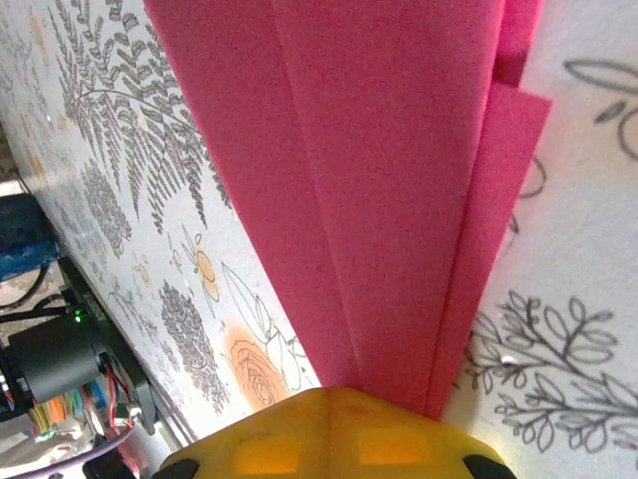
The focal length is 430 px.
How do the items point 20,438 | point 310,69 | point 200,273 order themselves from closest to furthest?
point 310,69
point 200,273
point 20,438

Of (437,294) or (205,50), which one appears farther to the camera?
(205,50)

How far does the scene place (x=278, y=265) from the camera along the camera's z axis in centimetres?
9.6

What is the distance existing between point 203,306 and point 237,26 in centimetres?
9.8

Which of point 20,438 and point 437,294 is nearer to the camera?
point 437,294

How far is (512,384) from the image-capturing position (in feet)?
0.192

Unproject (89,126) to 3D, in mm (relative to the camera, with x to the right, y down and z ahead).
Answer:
(-100, -49, 187)

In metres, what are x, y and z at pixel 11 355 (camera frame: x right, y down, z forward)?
(-0.238, 0.090, 0.329)

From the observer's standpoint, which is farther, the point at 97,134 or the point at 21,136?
the point at 21,136

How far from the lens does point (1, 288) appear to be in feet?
1.485

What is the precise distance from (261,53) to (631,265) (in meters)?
0.066

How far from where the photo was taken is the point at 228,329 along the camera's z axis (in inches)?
5.47

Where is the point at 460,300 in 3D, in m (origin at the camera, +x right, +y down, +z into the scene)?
(0.020, 0.009, 0.061)

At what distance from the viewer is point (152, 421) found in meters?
0.328

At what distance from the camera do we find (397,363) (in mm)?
76

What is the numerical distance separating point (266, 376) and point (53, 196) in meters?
0.315

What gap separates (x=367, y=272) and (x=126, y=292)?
0.710ft

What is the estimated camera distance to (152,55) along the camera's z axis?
11.2 cm

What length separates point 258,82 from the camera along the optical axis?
0.081 meters

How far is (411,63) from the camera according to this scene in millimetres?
53

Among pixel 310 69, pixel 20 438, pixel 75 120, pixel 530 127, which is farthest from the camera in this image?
pixel 20 438

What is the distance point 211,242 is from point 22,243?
1.371ft

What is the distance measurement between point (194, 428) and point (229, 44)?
0.217 meters
